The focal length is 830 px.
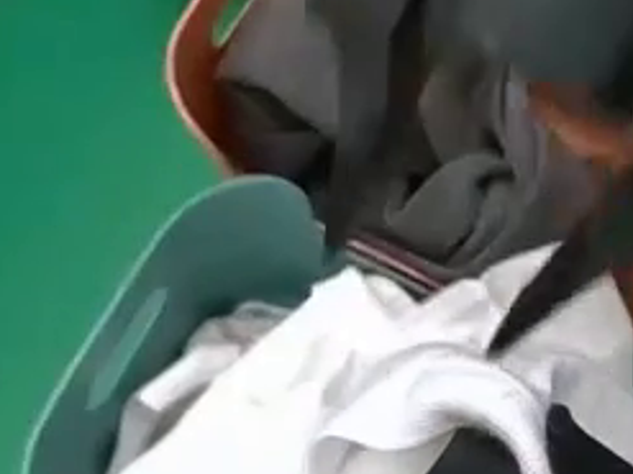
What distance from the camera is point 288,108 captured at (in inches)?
16.90

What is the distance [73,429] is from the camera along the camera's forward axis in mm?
357

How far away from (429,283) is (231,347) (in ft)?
0.330

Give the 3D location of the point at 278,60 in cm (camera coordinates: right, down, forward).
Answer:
(-1.7, -8.5, 41.9)

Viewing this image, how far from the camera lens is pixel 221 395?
0.359 m

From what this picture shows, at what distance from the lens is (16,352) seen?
1.540 feet

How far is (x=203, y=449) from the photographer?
1.127 feet

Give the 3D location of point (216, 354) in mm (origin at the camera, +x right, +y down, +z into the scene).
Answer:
(-46, 56, 400)

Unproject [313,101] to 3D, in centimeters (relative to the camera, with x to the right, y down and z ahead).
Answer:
(0.1, -6.6, 42.2)

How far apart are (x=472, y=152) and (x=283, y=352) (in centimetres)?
14.5

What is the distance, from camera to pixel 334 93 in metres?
0.420

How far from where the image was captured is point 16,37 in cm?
53.9

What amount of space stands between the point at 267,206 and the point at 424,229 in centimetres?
7.8

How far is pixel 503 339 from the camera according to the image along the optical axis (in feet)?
0.822

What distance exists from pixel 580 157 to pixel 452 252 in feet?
0.278

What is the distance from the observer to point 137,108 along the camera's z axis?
52.5 cm

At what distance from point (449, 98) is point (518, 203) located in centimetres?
6.4

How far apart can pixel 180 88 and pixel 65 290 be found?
148 mm
